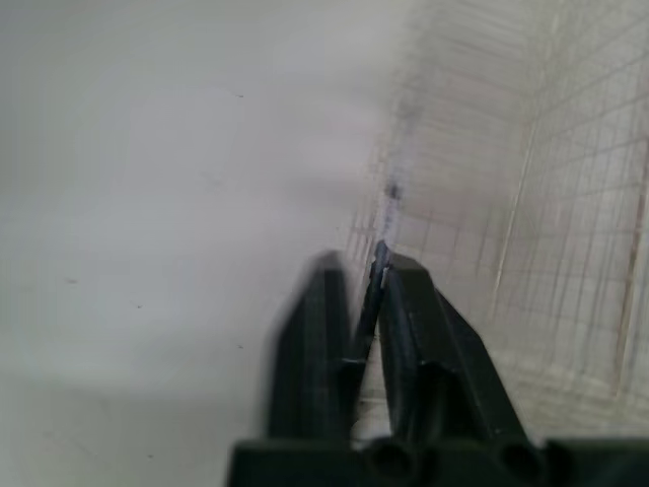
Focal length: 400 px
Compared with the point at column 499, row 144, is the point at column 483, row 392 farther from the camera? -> no
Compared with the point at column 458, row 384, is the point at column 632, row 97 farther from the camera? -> yes
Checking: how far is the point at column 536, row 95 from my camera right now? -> 17.7 cm
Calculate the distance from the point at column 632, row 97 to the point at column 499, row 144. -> 6.3 cm
